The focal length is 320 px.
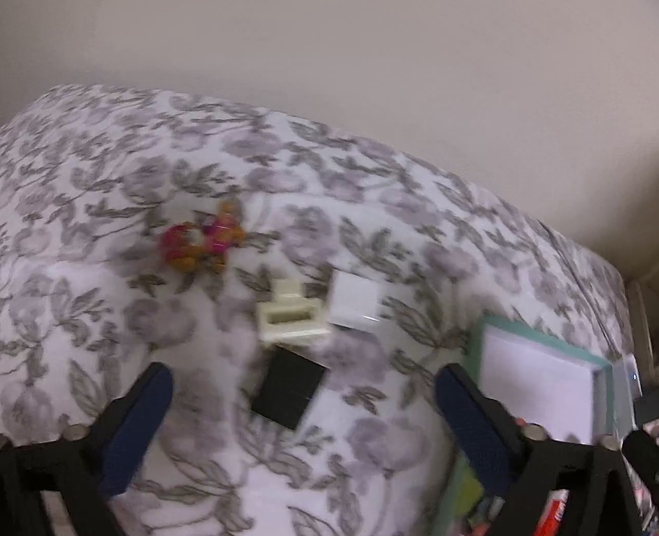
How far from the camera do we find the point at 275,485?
185mm

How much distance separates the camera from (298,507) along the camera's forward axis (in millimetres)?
179

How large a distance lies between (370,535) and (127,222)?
36.3cm

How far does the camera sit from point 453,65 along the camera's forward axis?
1.041ft

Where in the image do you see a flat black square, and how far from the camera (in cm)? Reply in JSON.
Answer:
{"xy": [287, 390], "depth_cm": 20.2}

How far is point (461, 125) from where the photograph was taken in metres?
0.375

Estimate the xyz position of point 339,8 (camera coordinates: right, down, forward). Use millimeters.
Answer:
(20, -324, 299)

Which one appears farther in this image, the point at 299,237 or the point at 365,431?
the point at 299,237

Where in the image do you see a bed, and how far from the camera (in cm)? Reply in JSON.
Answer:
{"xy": [45, 282], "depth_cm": 22.0}

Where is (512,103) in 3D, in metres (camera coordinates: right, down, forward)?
(0.245, -0.215, 0.325)

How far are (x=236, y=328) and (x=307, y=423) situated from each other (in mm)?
93

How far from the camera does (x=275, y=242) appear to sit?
0.296 metres

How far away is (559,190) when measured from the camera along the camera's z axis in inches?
15.16

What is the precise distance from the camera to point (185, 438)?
0.190 metres

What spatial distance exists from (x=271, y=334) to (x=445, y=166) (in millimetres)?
355

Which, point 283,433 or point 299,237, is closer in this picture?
point 283,433

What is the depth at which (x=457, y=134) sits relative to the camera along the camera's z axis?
0.387m

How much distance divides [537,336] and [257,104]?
1.582ft

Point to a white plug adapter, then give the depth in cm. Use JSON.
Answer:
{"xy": [356, 305], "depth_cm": 24.8}

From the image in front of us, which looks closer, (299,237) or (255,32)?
(299,237)
